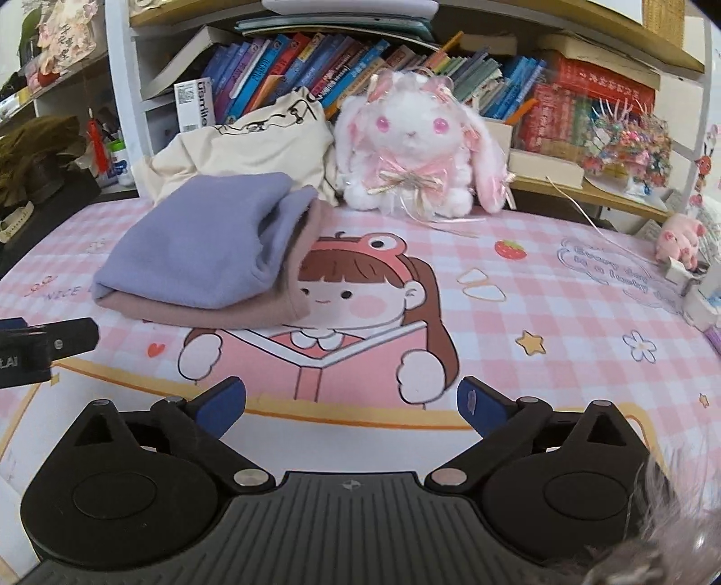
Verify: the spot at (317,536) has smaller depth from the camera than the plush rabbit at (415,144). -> yes
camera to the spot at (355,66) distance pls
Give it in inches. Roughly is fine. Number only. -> 16
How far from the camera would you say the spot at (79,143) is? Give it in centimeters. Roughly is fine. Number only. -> 53
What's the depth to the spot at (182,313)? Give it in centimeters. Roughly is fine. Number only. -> 25
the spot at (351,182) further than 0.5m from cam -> no
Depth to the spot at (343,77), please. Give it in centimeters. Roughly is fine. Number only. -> 42
